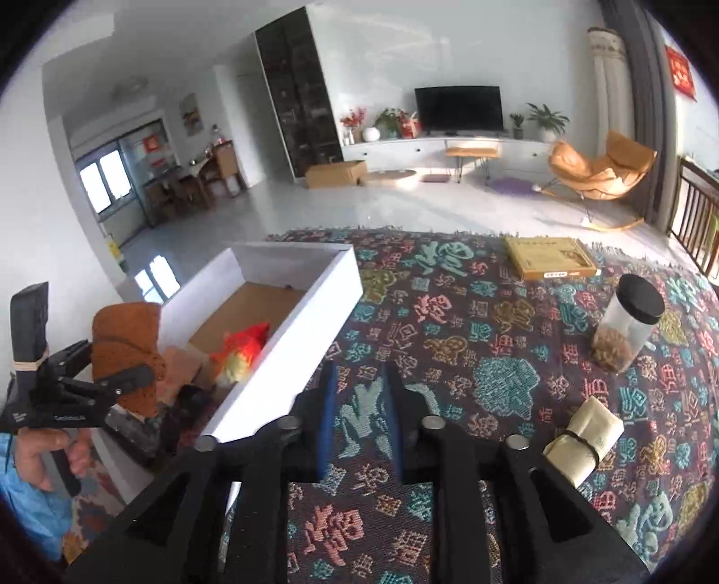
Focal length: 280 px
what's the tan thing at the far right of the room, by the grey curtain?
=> a rocking chair
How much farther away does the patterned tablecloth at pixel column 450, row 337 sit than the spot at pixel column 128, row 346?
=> 19.3 cm.
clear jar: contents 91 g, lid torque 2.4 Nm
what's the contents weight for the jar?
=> The jar's contents are listed at 91 g.
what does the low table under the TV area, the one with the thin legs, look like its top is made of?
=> Its top looks like wood.
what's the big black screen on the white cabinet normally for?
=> It's a TV, normally used for watching shows and videos.
